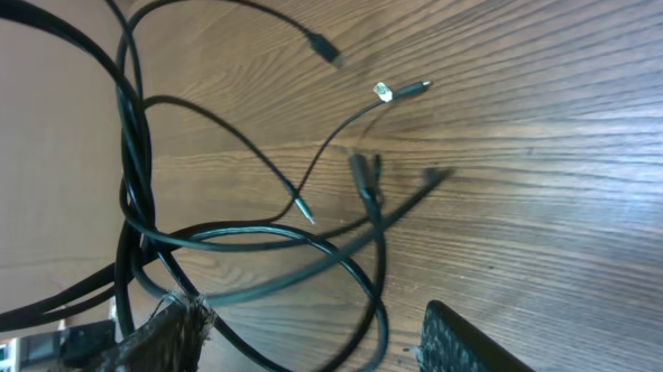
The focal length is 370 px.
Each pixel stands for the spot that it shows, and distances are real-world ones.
What distance separates the spot at column 138, row 353 from the spot at column 180, row 212? Reply in plain English. Roughly 606 mm.
How do the spot at column 180, row 212 and the spot at column 463, row 351 compare, which is closer to the camera? Reply in plain English. the spot at column 463, row 351
the spot at column 295, row 217 further from lens than the spot at column 560, row 21
(Y/N) Y.
How much farther from the camera is the spot at column 56, row 54 than the spot at column 327, row 285? Reply in plain English. Estimated 379 mm.
Measure how far the spot at column 327, row 285 and the spot at column 463, row 351 are from each other. Reply in plain English. 321 mm
Taking depth into account, what's the distance between the spot at column 295, row 217 and the spot at column 56, row 54? Reply in plain English. About 730 mm.
